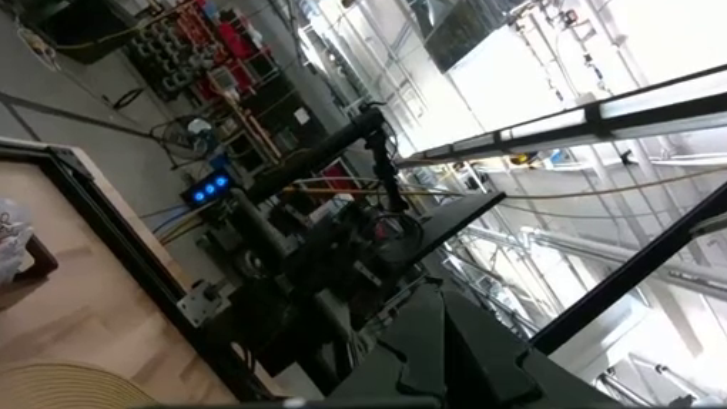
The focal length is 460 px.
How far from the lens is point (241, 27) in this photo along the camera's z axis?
4073mm

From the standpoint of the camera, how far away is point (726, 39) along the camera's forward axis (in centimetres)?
180.0

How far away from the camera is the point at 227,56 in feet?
13.328

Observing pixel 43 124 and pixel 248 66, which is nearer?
pixel 43 124

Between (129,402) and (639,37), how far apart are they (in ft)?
8.390

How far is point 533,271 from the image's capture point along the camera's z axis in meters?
4.099

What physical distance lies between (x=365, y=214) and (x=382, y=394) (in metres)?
0.546

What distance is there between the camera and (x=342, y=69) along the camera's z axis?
14.187 feet

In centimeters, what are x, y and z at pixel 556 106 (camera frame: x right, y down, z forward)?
(122.7, -62.4, 285.9)

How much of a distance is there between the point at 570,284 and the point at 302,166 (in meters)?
3.571

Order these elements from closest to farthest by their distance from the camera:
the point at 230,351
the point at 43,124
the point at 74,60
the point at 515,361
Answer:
the point at 515,361 → the point at 230,351 → the point at 43,124 → the point at 74,60

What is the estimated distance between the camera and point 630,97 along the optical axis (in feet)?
5.721

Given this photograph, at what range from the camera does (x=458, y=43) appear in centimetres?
328.1

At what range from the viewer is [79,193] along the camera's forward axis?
0.680 metres

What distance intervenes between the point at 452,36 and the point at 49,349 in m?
3.311

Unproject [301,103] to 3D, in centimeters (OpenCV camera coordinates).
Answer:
(-54.5, -90.6, 427.1)

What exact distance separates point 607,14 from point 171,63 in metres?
3.304

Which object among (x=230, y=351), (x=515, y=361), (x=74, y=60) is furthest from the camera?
(x=74, y=60)

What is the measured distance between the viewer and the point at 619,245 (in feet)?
10.513

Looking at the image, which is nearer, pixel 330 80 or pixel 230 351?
pixel 230 351

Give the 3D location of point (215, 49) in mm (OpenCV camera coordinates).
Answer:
(-1219, -1293, 4031)

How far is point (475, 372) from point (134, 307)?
2.156ft

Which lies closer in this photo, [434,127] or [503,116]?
[503,116]
